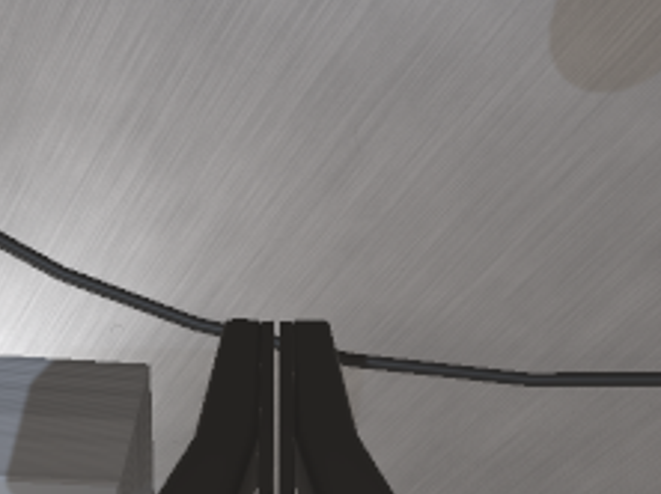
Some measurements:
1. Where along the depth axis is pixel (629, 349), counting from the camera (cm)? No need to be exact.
19 centimeters
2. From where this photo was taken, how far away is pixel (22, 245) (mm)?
158 millimeters
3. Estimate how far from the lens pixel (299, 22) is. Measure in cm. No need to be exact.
14 centimeters
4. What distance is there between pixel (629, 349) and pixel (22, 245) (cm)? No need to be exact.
16 centimeters
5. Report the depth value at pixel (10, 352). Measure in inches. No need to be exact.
7 inches
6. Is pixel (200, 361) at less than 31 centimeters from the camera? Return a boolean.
True
